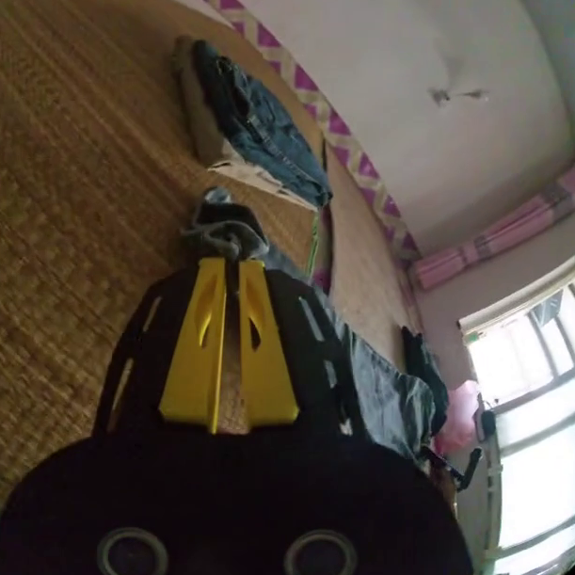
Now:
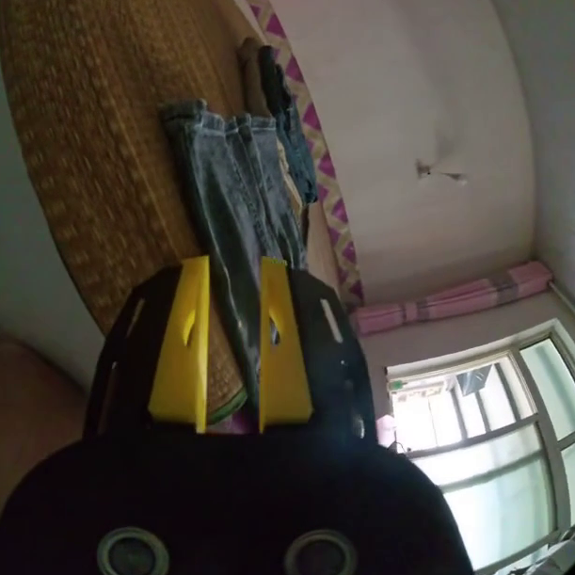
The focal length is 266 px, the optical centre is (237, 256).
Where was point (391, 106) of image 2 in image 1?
[383, 40]
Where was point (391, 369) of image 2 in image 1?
[463, 321]
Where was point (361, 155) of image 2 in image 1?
[370, 102]
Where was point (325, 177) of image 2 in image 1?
[339, 137]
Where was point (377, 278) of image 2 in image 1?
[428, 224]
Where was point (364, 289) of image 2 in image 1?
[416, 240]
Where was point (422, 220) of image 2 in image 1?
[455, 152]
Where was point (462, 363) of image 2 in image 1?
[533, 297]
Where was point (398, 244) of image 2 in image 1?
[438, 184]
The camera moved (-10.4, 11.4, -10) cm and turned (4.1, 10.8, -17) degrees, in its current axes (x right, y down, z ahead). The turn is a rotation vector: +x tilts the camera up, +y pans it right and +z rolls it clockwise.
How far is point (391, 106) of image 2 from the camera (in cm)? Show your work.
In image 1: (383, 40)
Lens distortion: too large to triangulate
Depth by eye ≈ 169.1 cm
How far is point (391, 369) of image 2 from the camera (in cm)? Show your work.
In image 1: (463, 321)
Lens distortion: too large to triangulate
Depth by eye ≈ 191.9 cm
